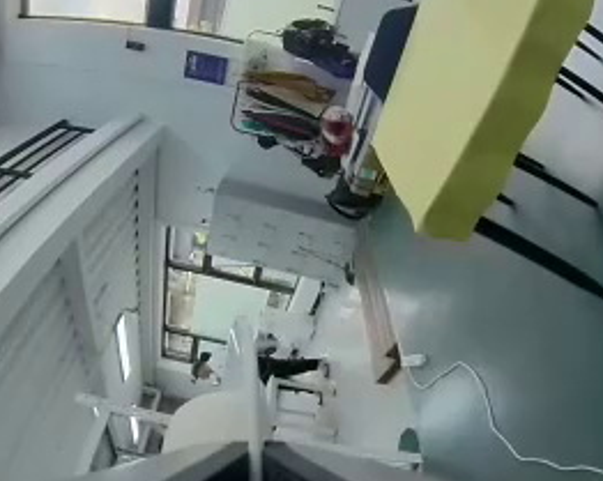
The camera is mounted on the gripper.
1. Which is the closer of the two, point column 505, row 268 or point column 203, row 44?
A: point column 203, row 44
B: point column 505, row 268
B
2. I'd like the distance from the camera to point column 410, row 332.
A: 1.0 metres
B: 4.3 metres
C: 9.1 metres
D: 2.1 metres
D
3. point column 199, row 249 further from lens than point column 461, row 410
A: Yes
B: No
A
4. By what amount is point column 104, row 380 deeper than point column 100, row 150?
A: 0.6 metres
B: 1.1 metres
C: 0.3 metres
A
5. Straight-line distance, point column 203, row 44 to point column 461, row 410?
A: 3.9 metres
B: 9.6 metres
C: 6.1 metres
A
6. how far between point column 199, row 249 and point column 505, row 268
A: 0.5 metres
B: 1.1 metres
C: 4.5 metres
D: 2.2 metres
C
